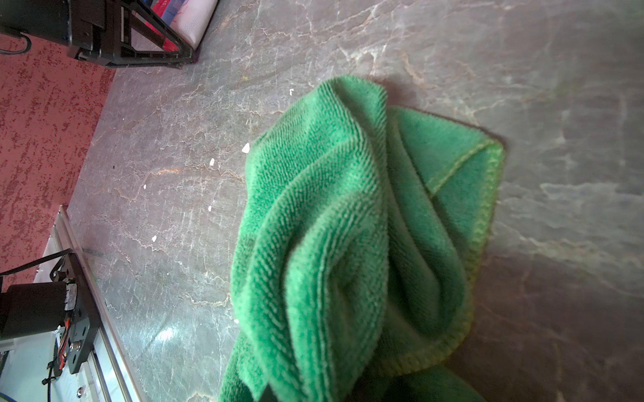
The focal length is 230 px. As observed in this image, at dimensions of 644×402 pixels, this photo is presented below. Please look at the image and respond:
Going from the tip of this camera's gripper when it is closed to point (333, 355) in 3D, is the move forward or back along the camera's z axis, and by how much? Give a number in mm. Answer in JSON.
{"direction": "back", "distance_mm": 31}

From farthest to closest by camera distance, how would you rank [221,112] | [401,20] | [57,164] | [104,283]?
[57,164] > [104,283] > [221,112] > [401,20]

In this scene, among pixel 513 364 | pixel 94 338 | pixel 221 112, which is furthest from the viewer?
pixel 94 338

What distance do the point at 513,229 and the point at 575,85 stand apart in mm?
61

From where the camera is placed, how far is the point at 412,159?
11.4cm

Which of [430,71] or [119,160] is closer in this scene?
[430,71]

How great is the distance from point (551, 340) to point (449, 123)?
0.293 feet

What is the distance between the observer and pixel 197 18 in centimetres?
28.4

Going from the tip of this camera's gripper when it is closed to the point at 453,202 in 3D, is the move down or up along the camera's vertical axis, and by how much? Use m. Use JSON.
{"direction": "up", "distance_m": 0.049}

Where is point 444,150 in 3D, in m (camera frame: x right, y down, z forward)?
(0.060, -0.021, 0.108)

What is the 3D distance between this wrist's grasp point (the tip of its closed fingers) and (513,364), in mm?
76

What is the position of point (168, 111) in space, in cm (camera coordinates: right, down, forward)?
(-20.2, -10.9, 30.6)

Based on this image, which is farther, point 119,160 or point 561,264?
point 119,160

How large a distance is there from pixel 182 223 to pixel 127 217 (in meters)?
0.148

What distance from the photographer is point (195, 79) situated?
0.920 feet

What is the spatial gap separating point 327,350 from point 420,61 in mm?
143

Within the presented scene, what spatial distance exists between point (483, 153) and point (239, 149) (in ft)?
0.594

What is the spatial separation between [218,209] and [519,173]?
0.686 ft

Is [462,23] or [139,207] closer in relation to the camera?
[462,23]

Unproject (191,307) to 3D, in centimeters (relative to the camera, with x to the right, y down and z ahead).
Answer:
(-11.2, 9.1, 20.0)

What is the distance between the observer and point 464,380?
0.307 feet

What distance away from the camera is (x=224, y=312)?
6.95 inches

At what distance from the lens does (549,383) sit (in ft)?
0.266

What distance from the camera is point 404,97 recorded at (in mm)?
131

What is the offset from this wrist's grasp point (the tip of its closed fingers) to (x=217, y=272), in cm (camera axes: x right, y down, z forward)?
(-8.5, 0.8, 9.5)

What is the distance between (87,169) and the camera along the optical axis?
0.471 meters

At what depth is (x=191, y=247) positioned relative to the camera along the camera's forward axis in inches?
8.54
